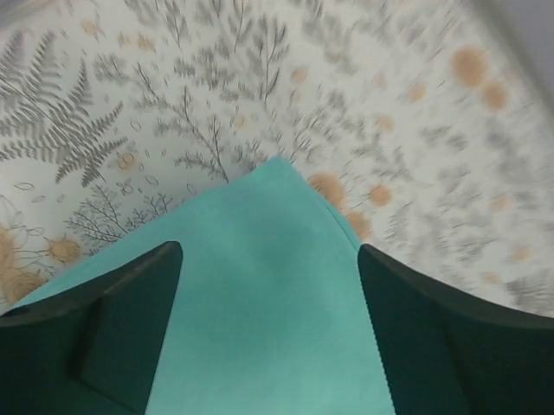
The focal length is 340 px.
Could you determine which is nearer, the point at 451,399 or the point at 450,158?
the point at 451,399

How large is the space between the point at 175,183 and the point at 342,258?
0.14 m

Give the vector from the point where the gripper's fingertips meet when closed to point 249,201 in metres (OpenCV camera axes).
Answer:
(-0.015, -0.025, 0.115)

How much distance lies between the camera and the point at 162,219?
25.7 centimetres

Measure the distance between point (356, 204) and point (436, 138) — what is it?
0.11 meters

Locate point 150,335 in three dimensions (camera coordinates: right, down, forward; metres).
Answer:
(-0.041, 0.043, 0.116)

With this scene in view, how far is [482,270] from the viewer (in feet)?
1.08

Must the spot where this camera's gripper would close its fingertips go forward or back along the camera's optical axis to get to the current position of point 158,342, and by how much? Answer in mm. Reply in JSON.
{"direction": "back", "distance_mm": 25}

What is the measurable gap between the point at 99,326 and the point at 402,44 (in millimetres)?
344

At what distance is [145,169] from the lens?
0.27 meters

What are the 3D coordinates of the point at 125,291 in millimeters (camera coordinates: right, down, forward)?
(-41, 23, 96)

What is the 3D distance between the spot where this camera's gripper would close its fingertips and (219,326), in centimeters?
12.1

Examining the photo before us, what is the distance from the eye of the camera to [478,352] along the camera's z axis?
6.3cm

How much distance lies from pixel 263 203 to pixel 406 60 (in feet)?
0.65

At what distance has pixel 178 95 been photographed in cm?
27.4

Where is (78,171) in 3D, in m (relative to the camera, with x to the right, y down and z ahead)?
(-0.146, -0.030, 0.257)

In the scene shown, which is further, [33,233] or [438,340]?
[33,233]

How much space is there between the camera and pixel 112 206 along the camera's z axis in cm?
26.1

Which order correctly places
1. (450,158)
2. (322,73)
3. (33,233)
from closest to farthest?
(33,233) → (322,73) → (450,158)

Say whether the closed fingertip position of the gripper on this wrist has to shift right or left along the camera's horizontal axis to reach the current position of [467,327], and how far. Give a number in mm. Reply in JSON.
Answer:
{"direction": "right", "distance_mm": 40}

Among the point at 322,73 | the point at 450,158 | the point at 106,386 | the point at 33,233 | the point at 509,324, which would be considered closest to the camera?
the point at 509,324

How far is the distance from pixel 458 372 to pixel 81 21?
1.056 feet

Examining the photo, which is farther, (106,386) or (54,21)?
(54,21)

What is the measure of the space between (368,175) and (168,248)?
0.720ft

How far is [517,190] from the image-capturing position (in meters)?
0.34

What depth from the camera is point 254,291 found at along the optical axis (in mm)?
252

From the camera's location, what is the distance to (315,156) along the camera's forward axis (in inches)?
11.69
